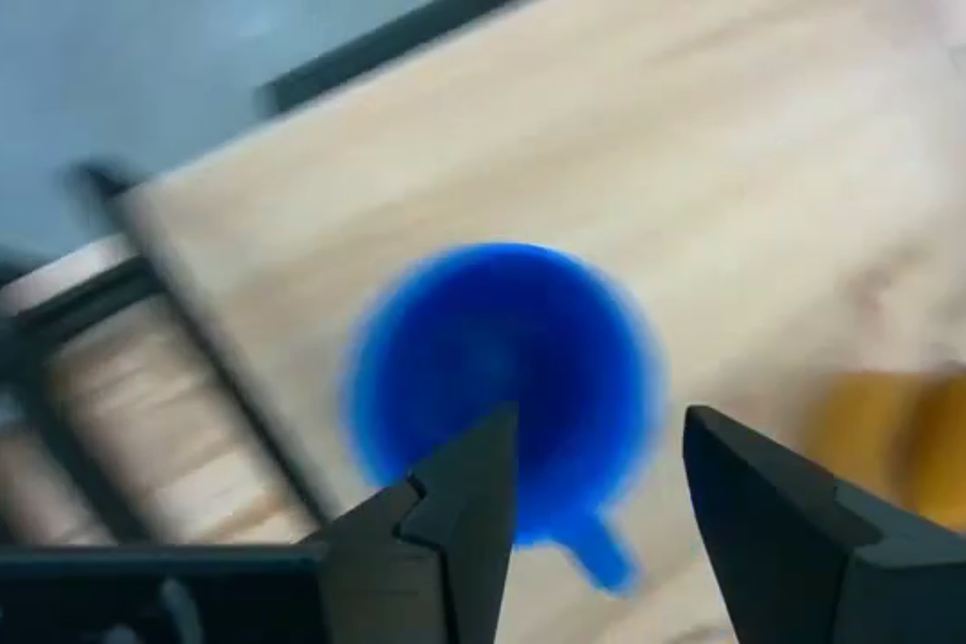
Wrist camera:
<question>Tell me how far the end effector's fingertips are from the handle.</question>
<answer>85 millimeters</answer>
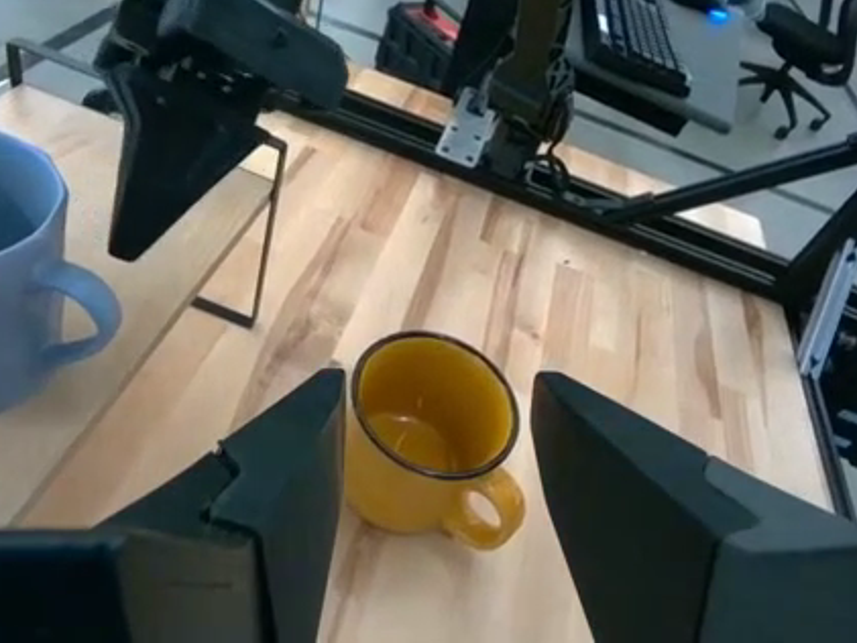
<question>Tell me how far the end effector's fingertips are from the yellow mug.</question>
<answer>418 millimeters</answer>
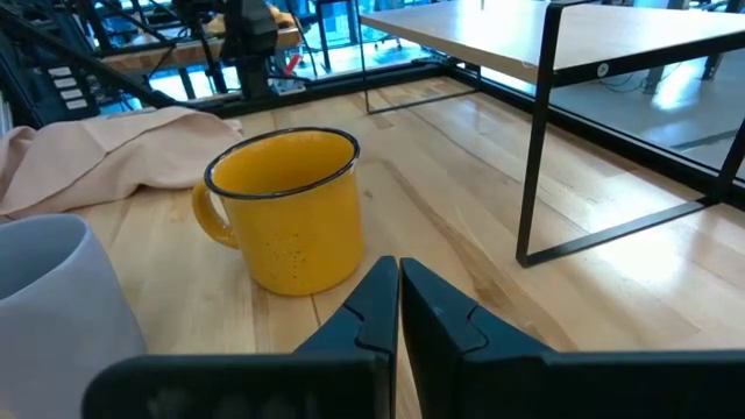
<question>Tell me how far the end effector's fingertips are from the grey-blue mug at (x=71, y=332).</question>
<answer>195 millimeters</answer>
